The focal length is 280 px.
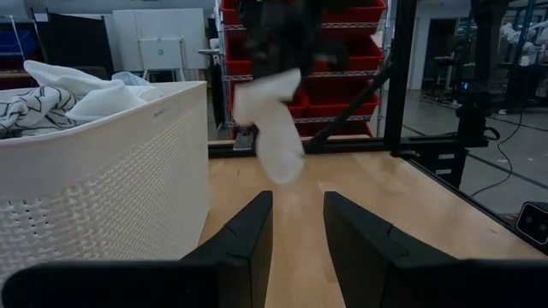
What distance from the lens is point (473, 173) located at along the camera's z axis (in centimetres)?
255.5

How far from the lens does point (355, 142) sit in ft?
2.626

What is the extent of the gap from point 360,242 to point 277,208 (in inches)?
16.48

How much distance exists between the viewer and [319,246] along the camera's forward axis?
38.3cm

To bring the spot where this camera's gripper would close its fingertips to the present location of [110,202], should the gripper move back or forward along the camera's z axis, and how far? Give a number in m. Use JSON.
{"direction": "forward", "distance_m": 0.043}

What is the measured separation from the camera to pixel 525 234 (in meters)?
0.382

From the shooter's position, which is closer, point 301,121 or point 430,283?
point 430,283

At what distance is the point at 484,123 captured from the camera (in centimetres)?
76.7

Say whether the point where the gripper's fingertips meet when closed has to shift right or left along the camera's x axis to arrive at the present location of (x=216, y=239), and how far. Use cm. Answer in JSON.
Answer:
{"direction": "left", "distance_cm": 2.5}

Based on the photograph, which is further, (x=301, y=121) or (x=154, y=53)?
(x=154, y=53)

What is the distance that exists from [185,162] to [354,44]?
6.817 feet

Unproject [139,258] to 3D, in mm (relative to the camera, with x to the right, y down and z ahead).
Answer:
(-95, 71, 190)

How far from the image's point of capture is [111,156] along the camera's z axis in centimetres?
15.1

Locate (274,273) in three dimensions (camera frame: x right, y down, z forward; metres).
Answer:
(-0.002, 0.143, 0.337)

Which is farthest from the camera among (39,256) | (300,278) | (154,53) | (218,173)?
(154,53)

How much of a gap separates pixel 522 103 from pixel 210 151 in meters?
4.895

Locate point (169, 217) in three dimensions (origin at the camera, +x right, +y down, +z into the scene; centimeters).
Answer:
(-9.6, 5.6, 25.1)

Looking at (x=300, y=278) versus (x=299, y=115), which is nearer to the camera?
(x=300, y=278)

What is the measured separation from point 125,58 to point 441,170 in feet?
12.979

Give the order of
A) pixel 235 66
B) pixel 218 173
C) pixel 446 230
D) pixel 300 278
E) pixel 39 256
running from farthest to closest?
pixel 235 66, pixel 218 173, pixel 446 230, pixel 300 278, pixel 39 256

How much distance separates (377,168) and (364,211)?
0.607m

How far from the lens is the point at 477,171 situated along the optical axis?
259.3 cm

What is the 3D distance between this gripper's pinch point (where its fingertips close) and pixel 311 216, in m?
0.365

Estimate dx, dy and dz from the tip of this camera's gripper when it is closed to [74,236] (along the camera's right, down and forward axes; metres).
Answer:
(-0.105, 0.019, 0.020)

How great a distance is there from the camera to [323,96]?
7.098 ft

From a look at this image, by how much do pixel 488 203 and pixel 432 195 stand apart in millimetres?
2018

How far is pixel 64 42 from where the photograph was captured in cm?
259.5
